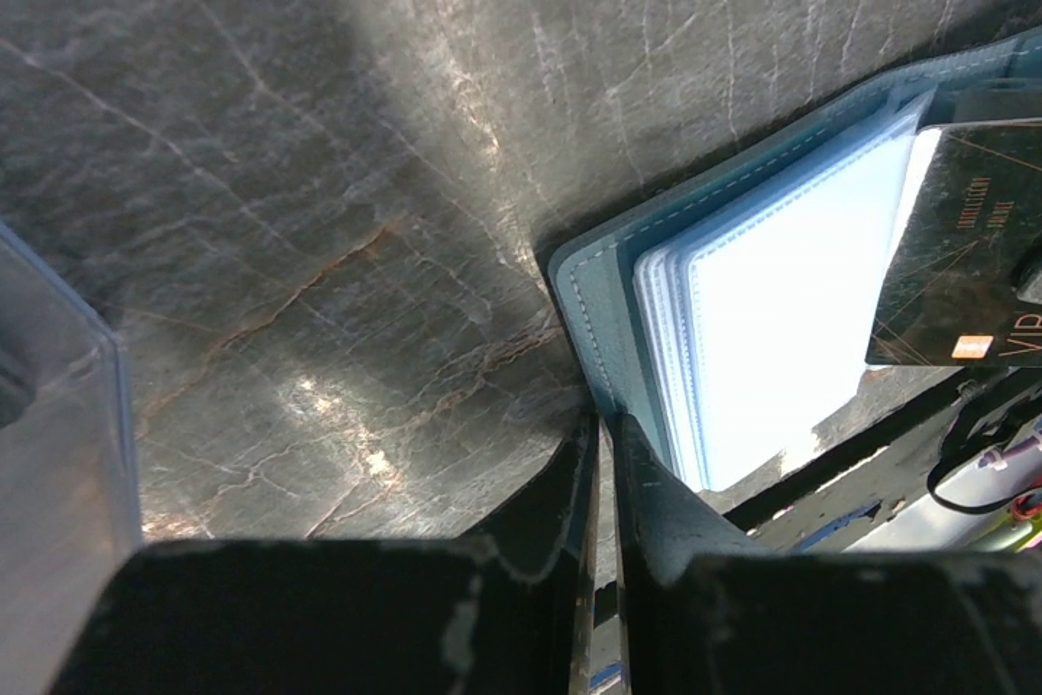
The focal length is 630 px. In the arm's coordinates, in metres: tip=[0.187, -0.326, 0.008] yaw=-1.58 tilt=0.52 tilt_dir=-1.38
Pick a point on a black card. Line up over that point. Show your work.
Black card: pixel (1031, 181)
Going straight down, the gripper lands at: (599, 419)
Error right in the picture ≈ 0.090 m
Error up in the picture ≈ 0.052 m
Picture right, in the arm's axes = (cos(yaw), sin(yaw)) = (cos(-1.58), sin(-1.58)) = (-0.009, -1.000)
Picture up, in the arm's axes = (-sin(yaw), cos(yaw)) = (1.000, -0.009)
Move = error right × picture right + error up × picture up = 0.090 × (-0.009, -1.000) + 0.052 × (1.000, -0.009) = (0.051, -0.090) m
New position = tip + move = (0.187, -0.326) + (0.051, -0.090) = (0.238, -0.416) m
Distance to move = √(0.051² + (-0.090)²) = 0.103 m
Lined up to begin with (within 0.02 m)? 0.103 ≥ 0.02, so no
